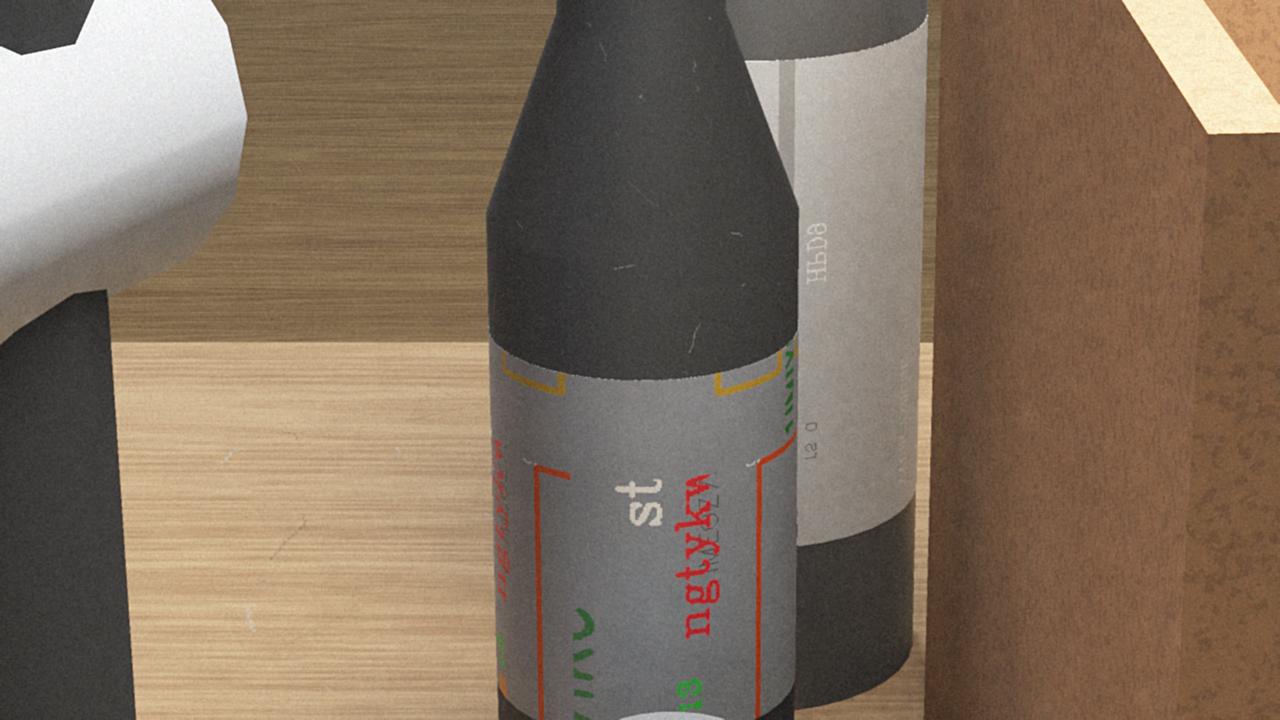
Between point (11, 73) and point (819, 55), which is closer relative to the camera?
point (11, 73)

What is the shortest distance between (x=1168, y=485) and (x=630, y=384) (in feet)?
0.62

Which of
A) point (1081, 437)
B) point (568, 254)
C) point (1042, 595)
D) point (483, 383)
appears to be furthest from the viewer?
point (483, 383)

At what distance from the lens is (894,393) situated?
0.76 metres

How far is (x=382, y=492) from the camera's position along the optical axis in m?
0.89

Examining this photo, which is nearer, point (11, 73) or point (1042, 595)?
point (11, 73)

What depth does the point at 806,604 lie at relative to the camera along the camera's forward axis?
766 millimetres

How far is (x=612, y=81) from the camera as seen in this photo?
25.21 inches

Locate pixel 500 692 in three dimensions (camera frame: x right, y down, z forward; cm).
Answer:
(-2.8, 6.6, 69.8)

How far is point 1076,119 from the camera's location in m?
0.54

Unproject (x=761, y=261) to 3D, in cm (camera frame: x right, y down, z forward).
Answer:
(2.3, -1.8, 65.1)

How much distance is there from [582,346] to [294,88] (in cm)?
327.6

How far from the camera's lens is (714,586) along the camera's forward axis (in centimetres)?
66.8

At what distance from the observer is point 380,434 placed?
92.5 centimetres

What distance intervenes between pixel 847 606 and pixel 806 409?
0.164 ft

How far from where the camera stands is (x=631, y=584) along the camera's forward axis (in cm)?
66.4

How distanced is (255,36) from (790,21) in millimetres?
3416

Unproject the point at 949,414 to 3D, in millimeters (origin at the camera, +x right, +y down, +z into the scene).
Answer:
(63, 11, 708)

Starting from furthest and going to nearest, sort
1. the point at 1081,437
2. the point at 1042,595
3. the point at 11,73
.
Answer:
the point at 1042,595 → the point at 1081,437 → the point at 11,73

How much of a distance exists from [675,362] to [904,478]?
0.460 feet

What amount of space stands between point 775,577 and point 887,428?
0.308 feet

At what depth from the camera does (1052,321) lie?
572 mm

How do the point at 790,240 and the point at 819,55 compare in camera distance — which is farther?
the point at 819,55
